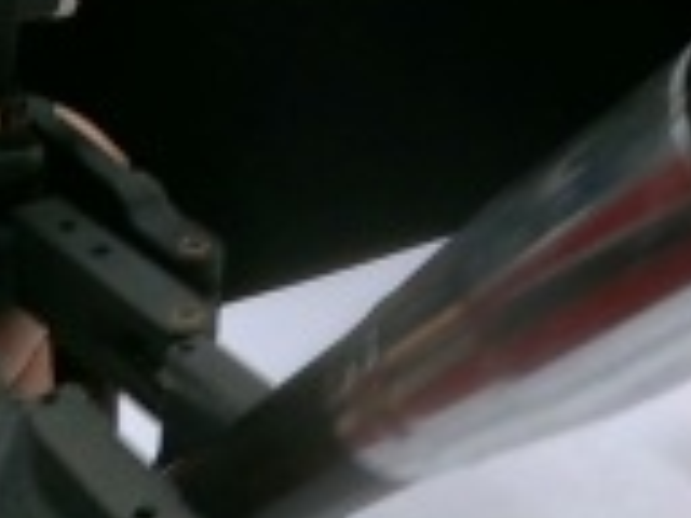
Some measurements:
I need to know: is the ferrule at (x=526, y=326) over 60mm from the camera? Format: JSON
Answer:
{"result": true}
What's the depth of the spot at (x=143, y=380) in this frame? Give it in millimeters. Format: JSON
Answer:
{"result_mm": 193}
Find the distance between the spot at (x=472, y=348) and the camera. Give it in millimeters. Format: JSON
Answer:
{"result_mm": 96}
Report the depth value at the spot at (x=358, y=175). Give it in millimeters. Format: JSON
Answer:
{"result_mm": 923}
